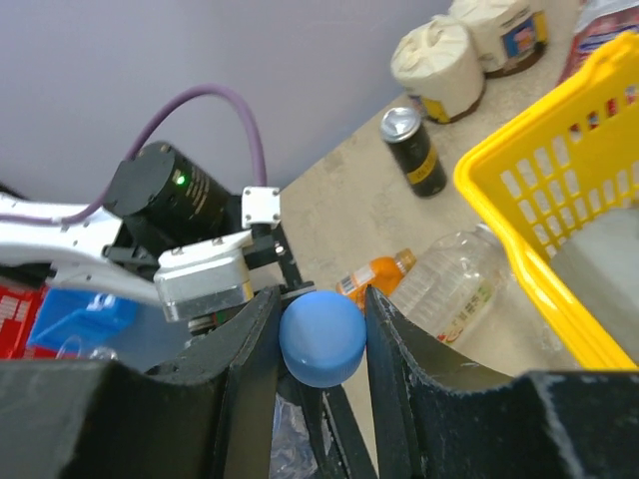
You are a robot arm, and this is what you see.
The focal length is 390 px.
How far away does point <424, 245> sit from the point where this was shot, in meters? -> ~0.577 m
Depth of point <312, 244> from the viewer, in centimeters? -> ~70.3 cm
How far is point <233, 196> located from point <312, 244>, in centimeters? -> ~40.9 cm
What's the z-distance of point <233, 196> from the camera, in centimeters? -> ~29.7 cm
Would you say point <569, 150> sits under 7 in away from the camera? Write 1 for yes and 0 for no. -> 0
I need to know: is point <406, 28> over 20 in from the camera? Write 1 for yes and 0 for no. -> 1
